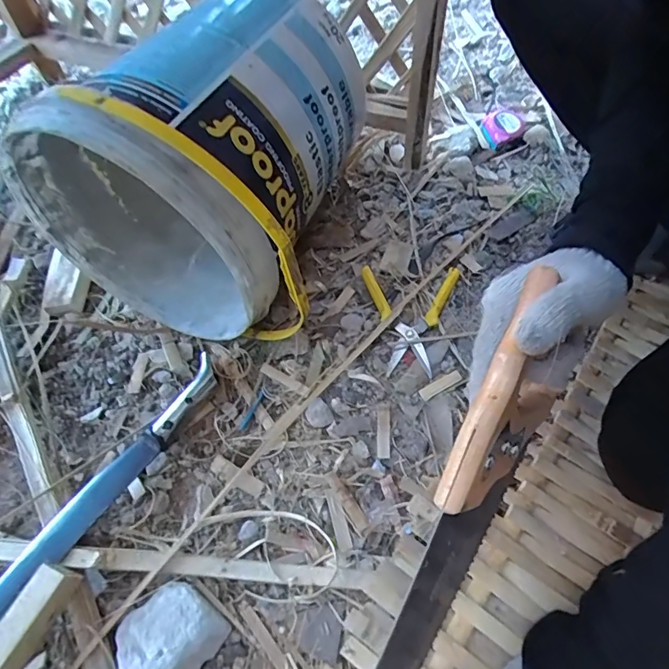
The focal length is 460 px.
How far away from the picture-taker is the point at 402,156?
0.82 m

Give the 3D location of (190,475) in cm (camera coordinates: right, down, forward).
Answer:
(-17.2, 17.1, 55.2)

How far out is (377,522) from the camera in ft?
1.62

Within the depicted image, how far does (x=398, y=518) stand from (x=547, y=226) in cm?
49.4

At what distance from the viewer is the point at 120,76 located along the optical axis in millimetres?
448

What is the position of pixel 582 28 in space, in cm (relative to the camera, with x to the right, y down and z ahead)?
(28.7, -35.1, 54.5)

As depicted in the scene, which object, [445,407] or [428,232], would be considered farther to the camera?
[428,232]

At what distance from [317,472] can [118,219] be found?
0.44m

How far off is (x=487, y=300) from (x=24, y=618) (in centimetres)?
49.0

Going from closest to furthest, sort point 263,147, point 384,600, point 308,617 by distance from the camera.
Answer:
1. point 384,600
2. point 308,617
3. point 263,147

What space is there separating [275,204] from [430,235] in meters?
0.28

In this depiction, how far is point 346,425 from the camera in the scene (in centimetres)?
56.0

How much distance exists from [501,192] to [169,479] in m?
0.65

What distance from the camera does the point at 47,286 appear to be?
2.221ft

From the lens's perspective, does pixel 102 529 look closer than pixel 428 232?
Yes

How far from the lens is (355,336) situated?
62.0 centimetres

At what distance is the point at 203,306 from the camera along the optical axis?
25.87 inches

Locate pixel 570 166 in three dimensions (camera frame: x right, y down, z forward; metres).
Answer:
(0.402, -0.283, 0.787)

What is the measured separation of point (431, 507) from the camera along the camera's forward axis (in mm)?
427

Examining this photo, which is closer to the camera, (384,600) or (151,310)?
(384,600)

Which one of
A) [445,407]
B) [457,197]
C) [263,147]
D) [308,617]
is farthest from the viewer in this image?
[457,197]

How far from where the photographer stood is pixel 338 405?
1.891 ft

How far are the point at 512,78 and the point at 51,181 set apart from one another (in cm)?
85.8
